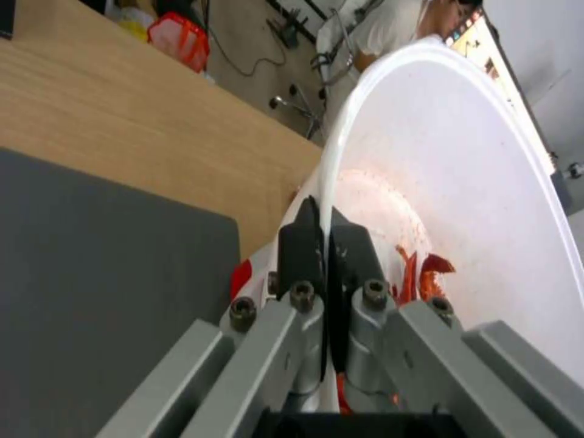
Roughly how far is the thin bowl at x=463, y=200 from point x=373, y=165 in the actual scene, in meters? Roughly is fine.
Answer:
0.07
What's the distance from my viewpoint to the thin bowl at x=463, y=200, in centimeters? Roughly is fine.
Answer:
23
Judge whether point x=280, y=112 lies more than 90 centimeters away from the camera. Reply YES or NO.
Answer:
YES.
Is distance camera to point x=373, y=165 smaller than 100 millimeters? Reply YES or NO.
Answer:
NO.
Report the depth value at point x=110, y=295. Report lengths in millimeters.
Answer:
347
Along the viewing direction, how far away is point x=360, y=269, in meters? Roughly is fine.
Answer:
0.11
